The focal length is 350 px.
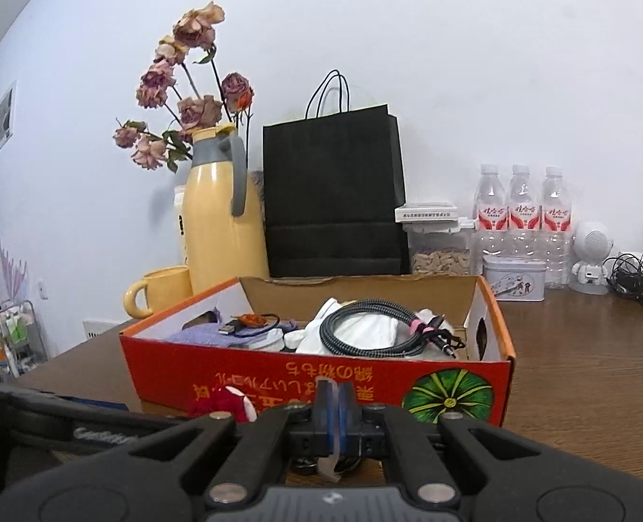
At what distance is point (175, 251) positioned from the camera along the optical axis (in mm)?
934

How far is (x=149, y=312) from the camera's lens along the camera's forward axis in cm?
58.5

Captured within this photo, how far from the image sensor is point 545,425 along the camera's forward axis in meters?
0.212

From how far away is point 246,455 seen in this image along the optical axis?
0.213 feet

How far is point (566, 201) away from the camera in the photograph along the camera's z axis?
0.530 m

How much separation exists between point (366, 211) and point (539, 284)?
318mm

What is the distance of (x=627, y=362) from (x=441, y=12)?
0.709 m

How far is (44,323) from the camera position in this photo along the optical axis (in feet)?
4.537

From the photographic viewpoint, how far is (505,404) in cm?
18.9

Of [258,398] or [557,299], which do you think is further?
[557,299]

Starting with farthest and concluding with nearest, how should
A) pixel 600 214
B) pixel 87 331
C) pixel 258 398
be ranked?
pixel 87 331, pixel 600 214, pixel 258 398

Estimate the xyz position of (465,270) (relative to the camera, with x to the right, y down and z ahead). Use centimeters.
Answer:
(23.3, 1.1, 54.4)

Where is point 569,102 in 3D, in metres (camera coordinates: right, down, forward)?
(0.480, -0.335, 0.524)

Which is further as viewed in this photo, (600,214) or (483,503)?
(600,214)

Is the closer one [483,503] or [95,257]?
[483,503]

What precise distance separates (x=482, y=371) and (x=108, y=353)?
0.490 metres

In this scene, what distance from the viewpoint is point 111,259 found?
41.42 inches

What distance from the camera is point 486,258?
557 mm

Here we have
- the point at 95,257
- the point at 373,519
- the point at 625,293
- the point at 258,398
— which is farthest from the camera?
the point at 95,257

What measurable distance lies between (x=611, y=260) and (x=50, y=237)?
1.859 meters

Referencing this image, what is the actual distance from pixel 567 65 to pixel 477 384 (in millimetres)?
702

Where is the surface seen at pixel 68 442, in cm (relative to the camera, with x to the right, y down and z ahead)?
(-11.7, 7.8, 11.5)

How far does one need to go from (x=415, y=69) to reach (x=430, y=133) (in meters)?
0.144
